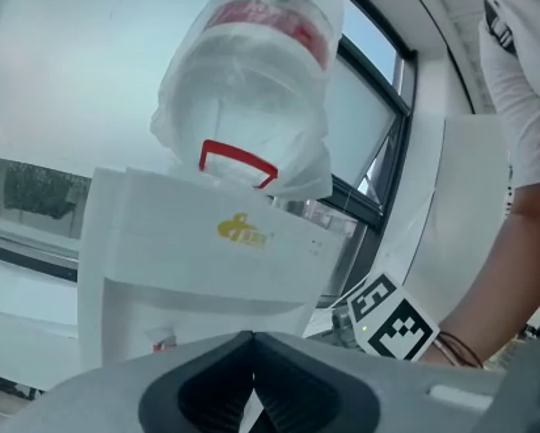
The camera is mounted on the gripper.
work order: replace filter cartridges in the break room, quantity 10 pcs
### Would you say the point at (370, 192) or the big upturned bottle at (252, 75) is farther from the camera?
point at (370, 192)

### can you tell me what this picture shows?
a gripper's dark fingers point toward a white water dispenser with a big plastic-wrapped bottle on top, next to some windows, with a person's arm and black and white square markers on the right.

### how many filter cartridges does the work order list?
10 pcs

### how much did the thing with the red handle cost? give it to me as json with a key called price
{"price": "can't tell from the photo"}

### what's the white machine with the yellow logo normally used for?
dispensing drinking water

